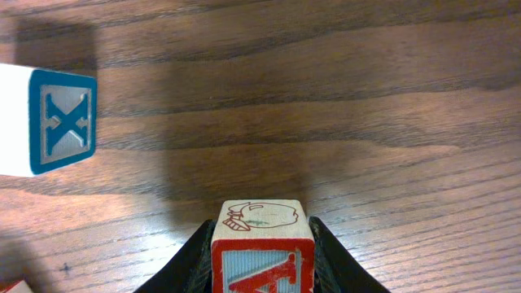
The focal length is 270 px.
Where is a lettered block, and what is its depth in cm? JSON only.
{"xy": [263, 242], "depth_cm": 7.5}
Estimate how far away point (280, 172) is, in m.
0.103
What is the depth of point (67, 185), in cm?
10.2
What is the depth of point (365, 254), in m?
0.109
